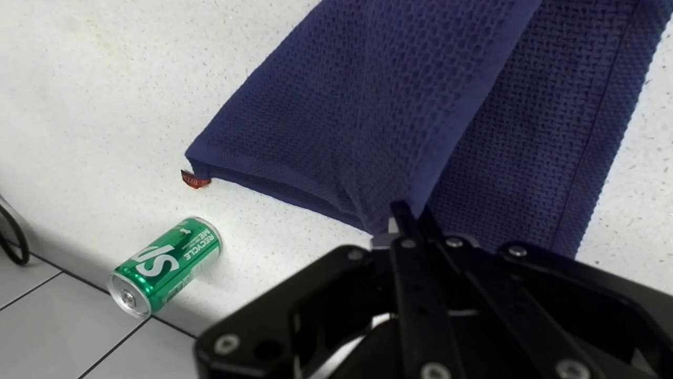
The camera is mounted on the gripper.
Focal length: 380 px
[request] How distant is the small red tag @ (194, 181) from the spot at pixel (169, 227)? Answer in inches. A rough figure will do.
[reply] 4
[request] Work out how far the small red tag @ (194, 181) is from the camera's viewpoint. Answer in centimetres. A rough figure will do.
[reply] 41
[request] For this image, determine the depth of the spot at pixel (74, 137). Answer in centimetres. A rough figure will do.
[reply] 47
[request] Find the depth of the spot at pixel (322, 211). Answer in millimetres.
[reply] 346
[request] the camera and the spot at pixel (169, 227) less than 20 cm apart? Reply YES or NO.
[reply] NO
